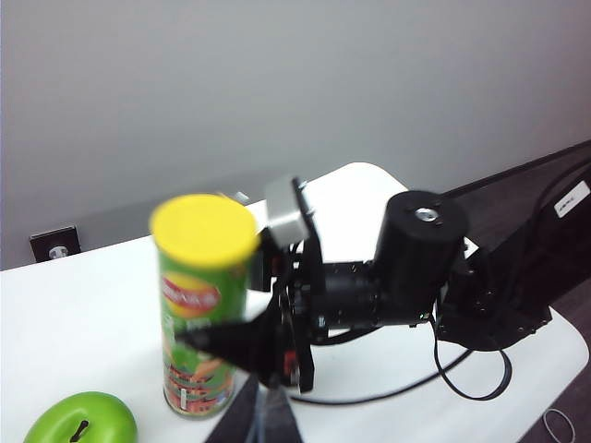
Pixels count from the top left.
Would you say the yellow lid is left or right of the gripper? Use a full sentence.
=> Relative to my fingers, the yellow lid is on my left.
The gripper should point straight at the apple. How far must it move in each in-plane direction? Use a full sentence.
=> In the plane at right angles to the fingers, the tool must move to align with the apple by 155 millimetres left and 203 millimetres down.
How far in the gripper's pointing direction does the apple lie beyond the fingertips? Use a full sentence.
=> The gripper's remaining advance to be level with the apple is 140 millimetres.
